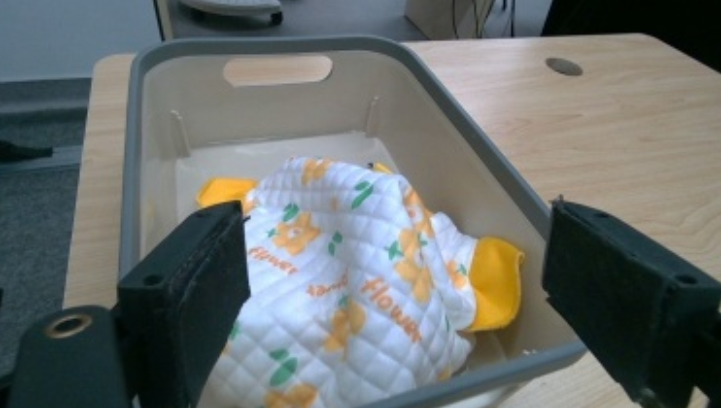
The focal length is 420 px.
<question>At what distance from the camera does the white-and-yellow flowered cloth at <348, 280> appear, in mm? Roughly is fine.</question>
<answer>Approximately 180 millimetres</answer>
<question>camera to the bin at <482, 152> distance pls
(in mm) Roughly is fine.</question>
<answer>Approximately 249 millimetres</answer>
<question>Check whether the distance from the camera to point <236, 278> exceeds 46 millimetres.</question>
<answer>Yep</answer>
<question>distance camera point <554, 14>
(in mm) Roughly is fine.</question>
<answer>Approximately 1440 millimetres</answer>
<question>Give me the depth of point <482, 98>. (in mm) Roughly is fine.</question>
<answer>Approximately 463 millimetres</answer>
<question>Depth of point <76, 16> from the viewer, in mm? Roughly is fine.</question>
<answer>Approximately 1158 millimetres</answer>
